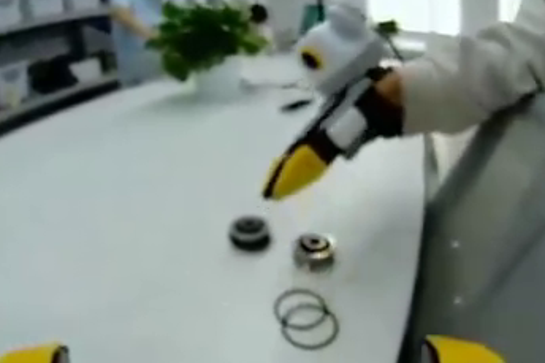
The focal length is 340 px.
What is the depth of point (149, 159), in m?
0.59
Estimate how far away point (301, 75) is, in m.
1.25
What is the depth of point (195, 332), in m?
0.25
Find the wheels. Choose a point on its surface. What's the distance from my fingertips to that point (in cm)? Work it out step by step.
Where the fingertips would meet: pixel (249, 349), depth ≈ 11.6 cm
Wheels: pixel (249, 232), depth ≈ 33.8 cm
Forward = object depth - fingertip depth = 33.8 - 11.6 = 22.2 cm
Right of the fingertips ≈ 0.6 cm
Down from the fingertips ≈ -1.8 cm
Distance = sqrt(forward^2 + right^2 + down^2) = sqrt(22.2^2 + 0.6^2 + (-1.8)^2) = 22.3 cm
